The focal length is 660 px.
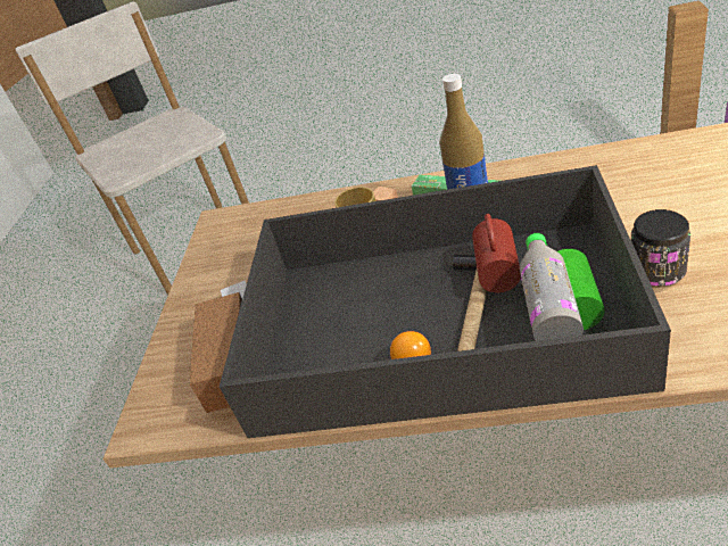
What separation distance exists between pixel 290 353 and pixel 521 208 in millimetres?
480

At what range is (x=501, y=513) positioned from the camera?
4.859 feet

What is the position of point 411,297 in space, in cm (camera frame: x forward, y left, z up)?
(115.1, -8.2, -4.3)

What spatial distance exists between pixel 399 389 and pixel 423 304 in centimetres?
24.9

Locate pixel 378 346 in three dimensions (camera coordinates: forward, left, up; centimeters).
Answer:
(107.8, -2.3, -12.0)

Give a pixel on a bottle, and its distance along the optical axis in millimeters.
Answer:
[461, 140], 1130 millimeters

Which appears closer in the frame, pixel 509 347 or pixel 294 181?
pixel 509 347

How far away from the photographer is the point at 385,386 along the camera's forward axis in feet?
2.981

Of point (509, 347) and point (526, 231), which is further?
point (526, 231)

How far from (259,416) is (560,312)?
1.472ft

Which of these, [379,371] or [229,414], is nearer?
[379,371]

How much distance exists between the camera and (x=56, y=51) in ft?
7.236

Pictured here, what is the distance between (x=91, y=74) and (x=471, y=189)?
1.687m

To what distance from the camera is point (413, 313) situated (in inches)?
44.05

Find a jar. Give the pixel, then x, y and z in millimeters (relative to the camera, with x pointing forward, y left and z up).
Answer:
[662,245], at (990, -451, 42)

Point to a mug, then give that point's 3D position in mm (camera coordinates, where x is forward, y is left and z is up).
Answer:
[496,255], at (1045, -210, 28)

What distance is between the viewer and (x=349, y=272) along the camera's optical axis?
124.3 cm

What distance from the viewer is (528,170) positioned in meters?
1.377

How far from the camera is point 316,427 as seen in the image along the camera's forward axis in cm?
97.3

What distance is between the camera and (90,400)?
2.066m
